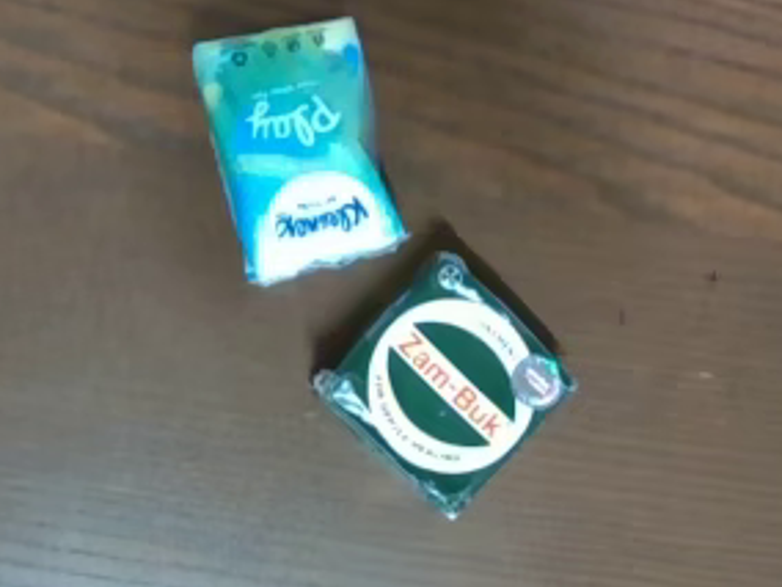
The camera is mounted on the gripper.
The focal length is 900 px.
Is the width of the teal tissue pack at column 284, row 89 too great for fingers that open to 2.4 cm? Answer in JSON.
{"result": true}
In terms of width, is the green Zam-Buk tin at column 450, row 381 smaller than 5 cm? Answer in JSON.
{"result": false}
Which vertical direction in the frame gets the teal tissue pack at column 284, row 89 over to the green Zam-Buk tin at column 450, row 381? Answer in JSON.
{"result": "down"}
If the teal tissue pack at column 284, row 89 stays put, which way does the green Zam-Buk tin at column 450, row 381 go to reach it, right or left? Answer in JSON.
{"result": "left"}
